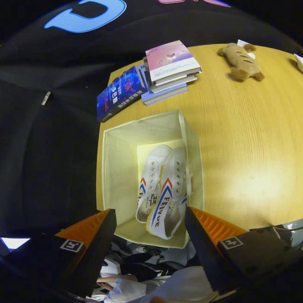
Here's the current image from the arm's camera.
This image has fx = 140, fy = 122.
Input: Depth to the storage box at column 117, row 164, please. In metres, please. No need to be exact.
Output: Roughly 0.35 m from the viewpoint.
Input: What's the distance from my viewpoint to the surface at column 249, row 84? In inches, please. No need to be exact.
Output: Around 13 in.
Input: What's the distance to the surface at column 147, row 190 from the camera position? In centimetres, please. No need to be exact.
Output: Its depth is about 38 cm.
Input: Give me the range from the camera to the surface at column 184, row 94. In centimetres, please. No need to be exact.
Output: Approximately 43 cm.
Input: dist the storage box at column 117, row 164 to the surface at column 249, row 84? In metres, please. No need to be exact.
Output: Just about 0.50 m.
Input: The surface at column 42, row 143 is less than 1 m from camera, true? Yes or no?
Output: yes
